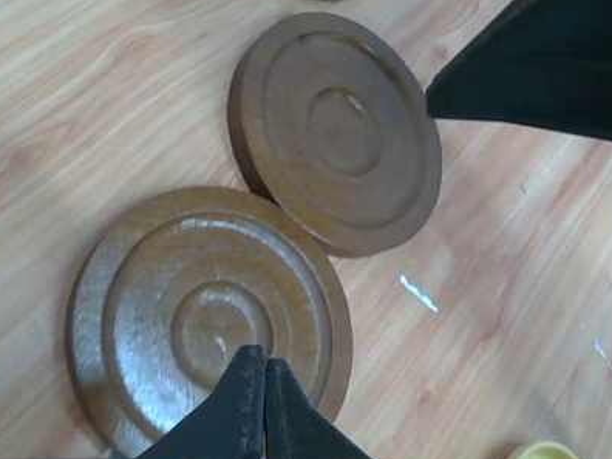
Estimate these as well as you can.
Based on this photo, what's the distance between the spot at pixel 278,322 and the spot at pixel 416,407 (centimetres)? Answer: 8.4 centimetres
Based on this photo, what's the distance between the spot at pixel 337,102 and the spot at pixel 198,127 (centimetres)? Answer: 7.0 centimetres
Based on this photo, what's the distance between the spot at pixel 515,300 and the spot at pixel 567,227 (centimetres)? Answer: 7.1 centimetres
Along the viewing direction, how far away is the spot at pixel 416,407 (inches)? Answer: 10.5 inches
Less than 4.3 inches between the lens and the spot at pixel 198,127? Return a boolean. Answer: false
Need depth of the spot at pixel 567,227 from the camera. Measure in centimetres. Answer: 36.6 centimetres
